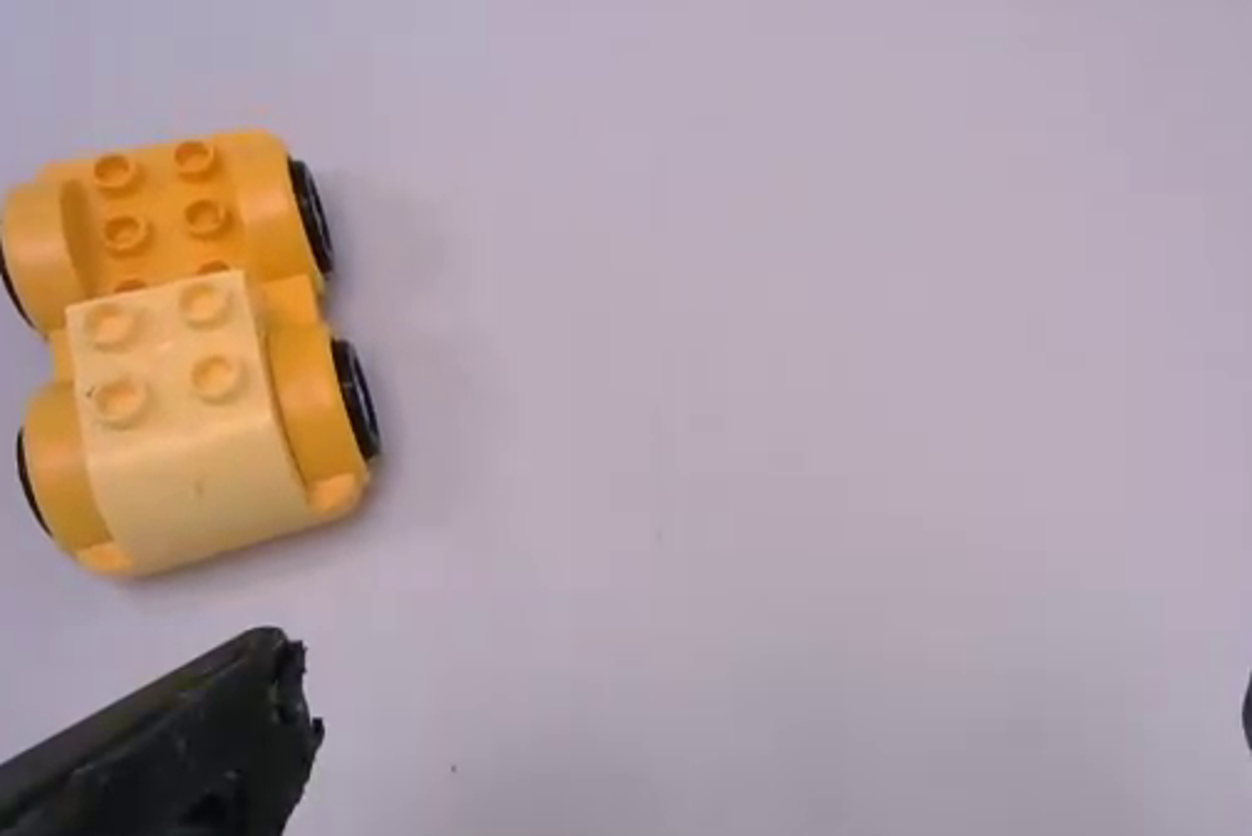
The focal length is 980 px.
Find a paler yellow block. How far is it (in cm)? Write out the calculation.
Position in the image: (204, 425)
Opposite edges: (154, 288), (228, 548)
Size in the image = sqrt((228 - 154)^2 + (548 - 288)^2) = 270 px
Physical size: about 5.2 cm
Distance = focal length * physical size / size in the image = 980 * 5.2 / 270 = 18.9 cm
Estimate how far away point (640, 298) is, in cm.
24.8
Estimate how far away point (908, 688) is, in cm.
22.0
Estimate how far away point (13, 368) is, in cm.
21.1
